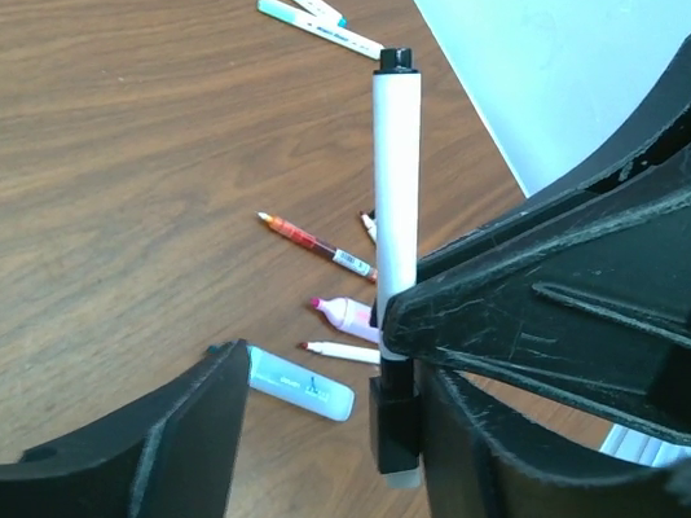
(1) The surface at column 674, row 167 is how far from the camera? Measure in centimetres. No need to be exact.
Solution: 11 cm
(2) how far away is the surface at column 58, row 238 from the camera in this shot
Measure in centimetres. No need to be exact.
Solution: 28 cm
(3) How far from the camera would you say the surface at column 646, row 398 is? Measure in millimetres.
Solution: 126 mm
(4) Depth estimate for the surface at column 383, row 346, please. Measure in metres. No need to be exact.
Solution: 0.12 m
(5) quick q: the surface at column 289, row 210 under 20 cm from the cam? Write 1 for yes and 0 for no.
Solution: 0
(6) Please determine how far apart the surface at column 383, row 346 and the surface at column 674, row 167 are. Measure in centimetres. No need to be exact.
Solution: 8 cm
